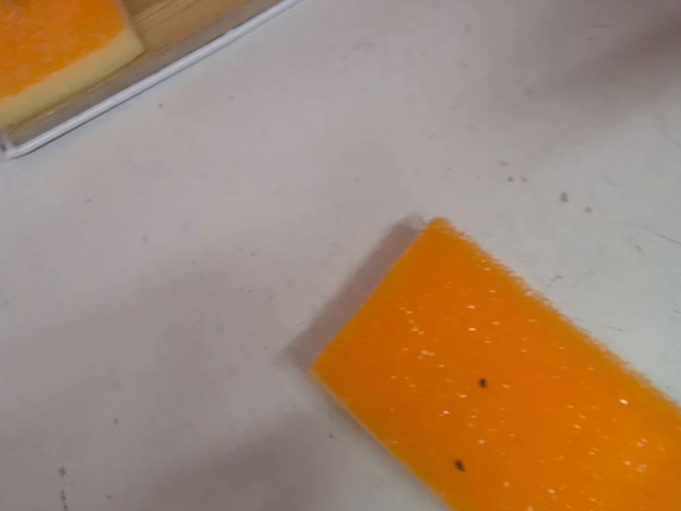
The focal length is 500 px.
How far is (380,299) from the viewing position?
174mm

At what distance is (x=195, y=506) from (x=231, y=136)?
0.453 feet

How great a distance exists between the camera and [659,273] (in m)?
0.196

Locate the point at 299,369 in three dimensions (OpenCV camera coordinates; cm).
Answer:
(-1.6, 4.0, 18.2)

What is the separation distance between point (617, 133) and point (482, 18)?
2.79 inches

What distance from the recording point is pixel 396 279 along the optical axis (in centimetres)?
17.6

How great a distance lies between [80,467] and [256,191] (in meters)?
0.121

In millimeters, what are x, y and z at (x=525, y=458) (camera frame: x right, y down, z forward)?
(57, 61, 160)

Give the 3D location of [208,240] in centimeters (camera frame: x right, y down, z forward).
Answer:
(-5.4, -0.5, 19.6)

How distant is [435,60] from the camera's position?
222 millimetres

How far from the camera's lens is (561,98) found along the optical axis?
0.715 ft

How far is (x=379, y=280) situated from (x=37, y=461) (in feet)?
0.476

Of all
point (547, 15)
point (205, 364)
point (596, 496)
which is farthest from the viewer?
point (547, 15)

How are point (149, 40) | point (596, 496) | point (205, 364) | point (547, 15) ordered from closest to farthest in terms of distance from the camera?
point (596, 496)
point (205, 364)
point (149, 40)
point (547, 15)

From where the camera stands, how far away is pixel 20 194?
201 millimetres

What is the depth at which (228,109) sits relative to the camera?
0.214 meters

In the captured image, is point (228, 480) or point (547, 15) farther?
point (547, 15)

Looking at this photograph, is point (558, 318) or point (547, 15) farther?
point (547, 15)

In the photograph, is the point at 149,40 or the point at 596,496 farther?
the point at 149,40

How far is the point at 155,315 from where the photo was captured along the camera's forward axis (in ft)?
0.610

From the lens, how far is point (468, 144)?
211mm

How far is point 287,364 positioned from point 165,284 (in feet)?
0.188

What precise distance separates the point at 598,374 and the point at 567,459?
0.090ft
